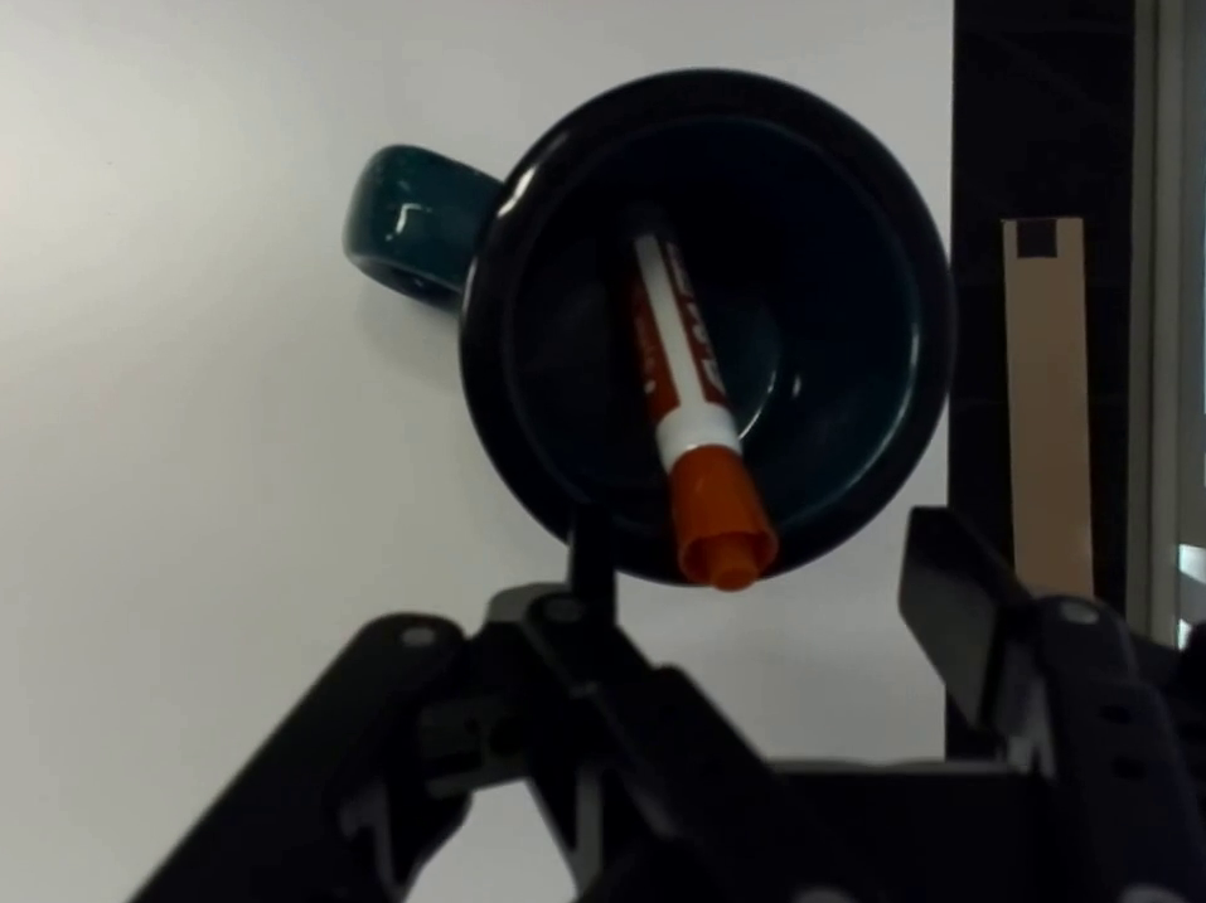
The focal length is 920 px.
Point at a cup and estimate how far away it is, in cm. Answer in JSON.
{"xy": [788, 199], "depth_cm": 21.8}
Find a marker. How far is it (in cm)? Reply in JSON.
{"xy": [726, 537], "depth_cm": 17.8}
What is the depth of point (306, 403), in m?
0.261
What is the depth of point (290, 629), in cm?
26.4
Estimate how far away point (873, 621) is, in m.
0.288
